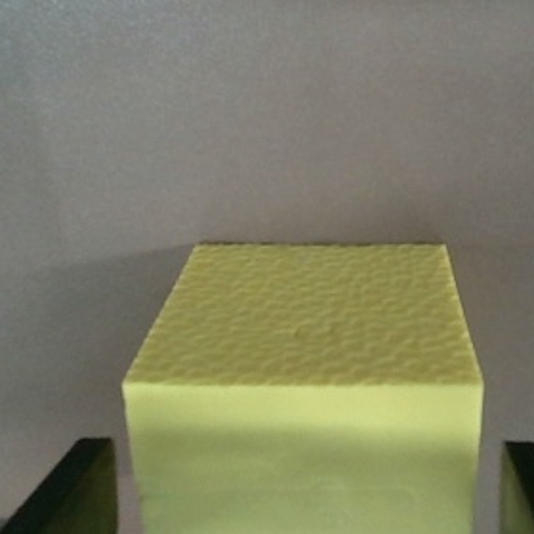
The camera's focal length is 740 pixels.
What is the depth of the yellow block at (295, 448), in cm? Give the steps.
True size ≈ 6.0 cm
Endpoints: (132, 448), (477, 448)
Apparent size = 477 - 132 = 345 px
Depth = focal length · true size / apparent size = 740 · 6.0 / 345 = 12.9 cm
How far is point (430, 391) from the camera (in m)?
0.123
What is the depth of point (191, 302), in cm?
15.1
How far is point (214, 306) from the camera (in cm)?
14.9
